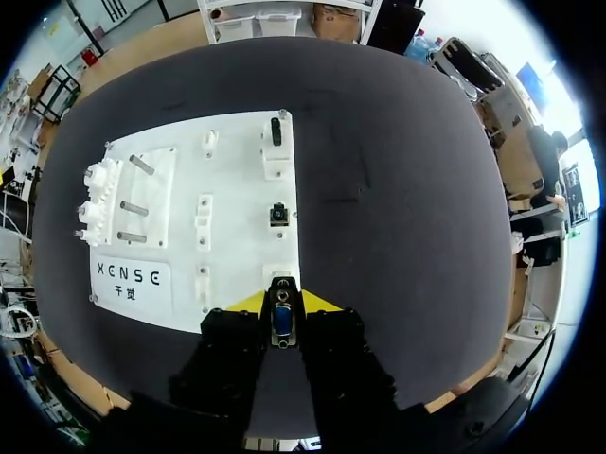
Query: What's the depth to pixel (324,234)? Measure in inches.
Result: Roughly 8.0 in.
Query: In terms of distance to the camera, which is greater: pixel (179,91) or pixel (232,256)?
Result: My answer is pixel (179,91).
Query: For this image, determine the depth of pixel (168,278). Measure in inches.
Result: Approximately 7.0 in.
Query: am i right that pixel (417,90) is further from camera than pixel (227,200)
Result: yep
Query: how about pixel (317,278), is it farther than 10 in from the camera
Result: nope
